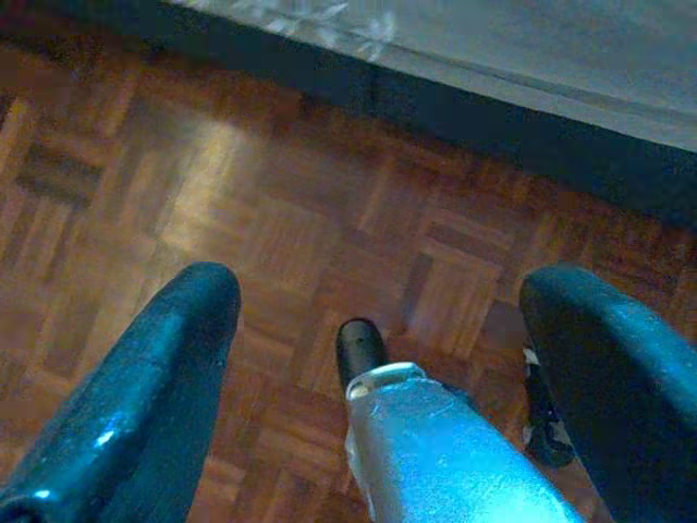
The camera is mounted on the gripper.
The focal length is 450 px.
Comparing pixel (622, 349) and pixel (394, 300), the more distant object is pixel (394, 300).
As for pixel (636, 356) and pixel (438, 220), the farther away is pixel (438, 220).
The z-distance from the camera to pixel (180, 184) is sixty-eight centimetres.
Along the camera's viewing axis, pixel (57, 181) is sixty-eight centimetres out.
The depth of pixel (436, 257) is sixty-seven centimetres.
